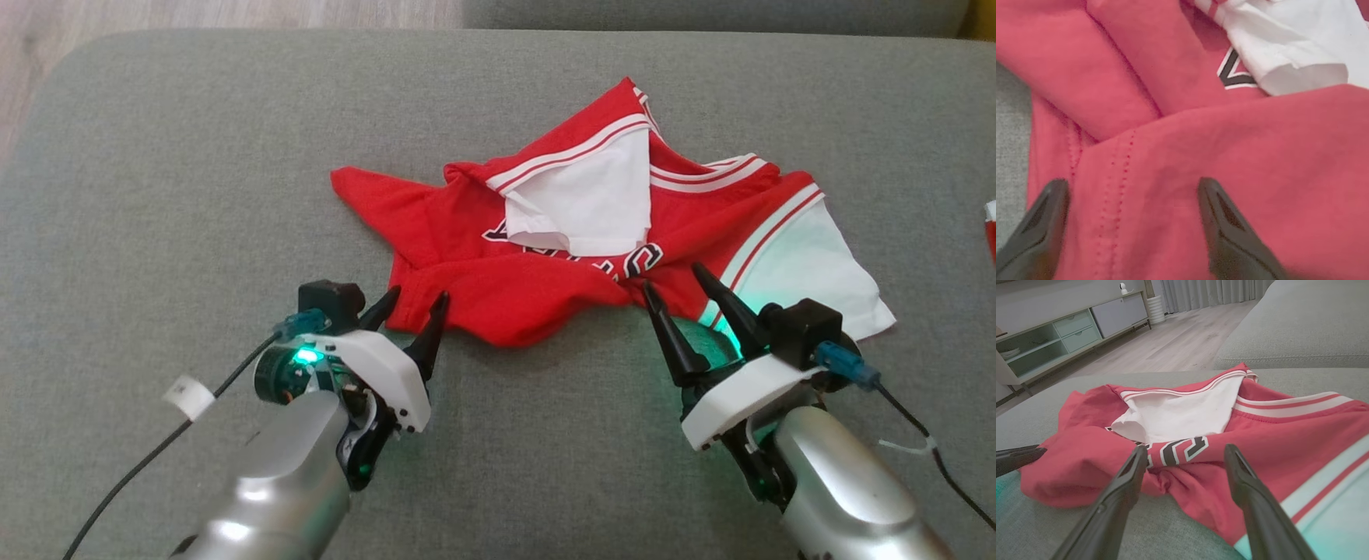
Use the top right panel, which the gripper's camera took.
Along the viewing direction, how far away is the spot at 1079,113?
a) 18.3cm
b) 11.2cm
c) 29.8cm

b) 11.2cm

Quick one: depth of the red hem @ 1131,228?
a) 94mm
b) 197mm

a) 94mm

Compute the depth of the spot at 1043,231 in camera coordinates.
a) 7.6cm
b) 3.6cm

a) 7.6cm

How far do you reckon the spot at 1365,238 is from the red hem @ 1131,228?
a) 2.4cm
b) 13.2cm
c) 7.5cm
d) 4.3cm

c) 7.5cm

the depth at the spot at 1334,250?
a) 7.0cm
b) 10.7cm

b) 10.7cm

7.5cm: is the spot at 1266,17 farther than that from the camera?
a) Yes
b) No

a) Yes

